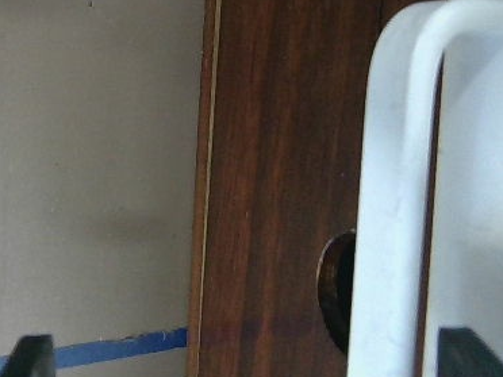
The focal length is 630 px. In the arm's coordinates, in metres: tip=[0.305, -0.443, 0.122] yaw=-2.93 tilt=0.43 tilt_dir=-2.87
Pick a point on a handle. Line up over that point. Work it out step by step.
Handle: at (496, 30)
Where the gripper would land: (102, 232)
Offset right in the image ≈ 0.041 m
Offset up in the image ≈ 0.078 m
Image right, in the arm's axes = (cos(yaw), sin(yaw)) = (cos(-2.93), sin(-2.93)) = (-0.978, -0.210)
Image up, in the arm's axes = (-sin(yaw), cos(yaw)) = (0.210, -0.978)
Move = offset right · image right + offset up · image up = 0.041 · (-0.978, -0.210) + 0.078 · (0.210, -0.978) = (-0.024, -0.085) m
New position = tip + move = (0.305, -0.443) + (-0.024, -0.085) = (0.281, -0.528) m
Length of the move = √((-0.024)² + (-0.085)²) = 0.088 m
Lined up already (within 0.02 m)? 0.088 ≥ 0.02, so no
